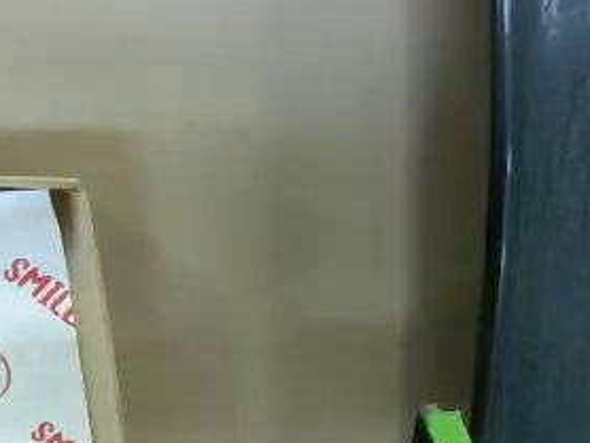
[INFO] distance camera to pixel column 510, row 282: 6.8 inches.
[INFO] greater camera distance (pixel column 408, row 77, pixel column 501, row 405): Pixel column 501, row 405.
[INFO] dist pixel column 501, row 405 to pixel column 408, row 77: 3.3 inches.
[INFO] pixel column 323, row 168 depth: 6.3 inches.
[INFO] pixel column 166, row 329 z-depth: 6.6 inches.
[INFO] pixel column 489, row 30 distance from lens: 6.2 inches.
[INFO] d(pixel column 510, row 282, pixel column 166, row 329): 3.1 inches.
